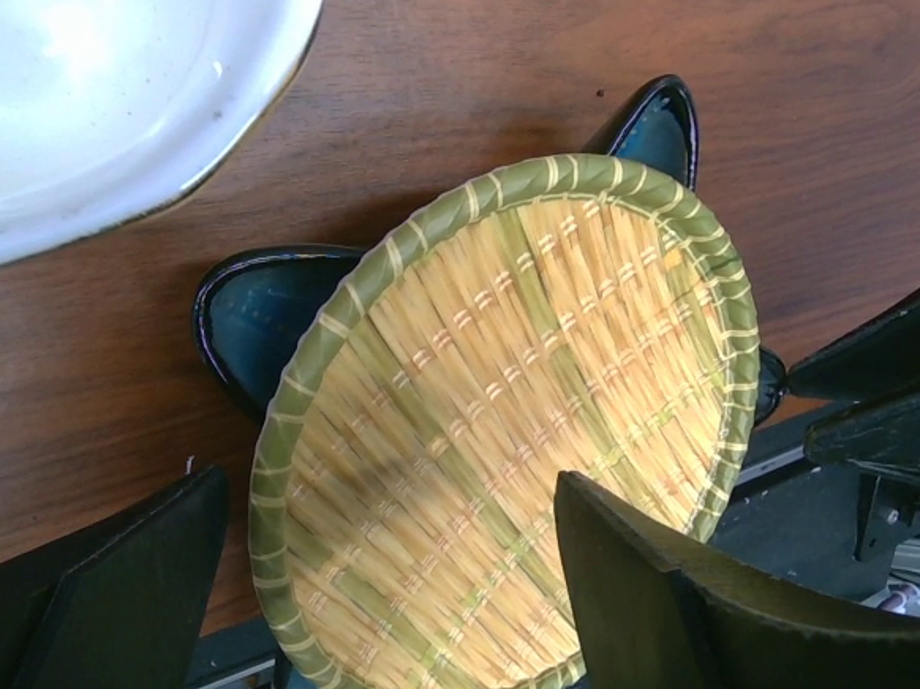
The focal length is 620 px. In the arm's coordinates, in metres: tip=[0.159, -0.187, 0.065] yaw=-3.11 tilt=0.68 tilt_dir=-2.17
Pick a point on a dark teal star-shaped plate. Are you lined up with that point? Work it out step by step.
Dark teal star-shaped plate: pixel (250, 312)
Going straight down, the gripper lands at: (370, 461)
Gap right in the picture ≈ -0.026 m
Gap up in the picture ≈ 0.040 m
Picture right, in the arm's axes = (cos(yaw), sin(yaw)) = (cos(-3.11), sin(-3.11)) = (-1.000, -0.032)
Picture up, in the arm's axes = (-sin(yaw), cos(yaw)) = (0.032, -1.000)
Move = gap right × picture right + gap up × picture up = -0.026 × (-1.000, -0.032) + 0.040 × (0.032, -1.000) = (0.027, -0.039) m
Target = tip + move = (0.159, -0.187) + (0.027, -0.039) = (0.186, -0.226) m
Distance to move = √(0.027² + (-0.039)²) = 0.047 m
Lined up (within 0.02 m)? 0.047 ≥ 0.02, so no
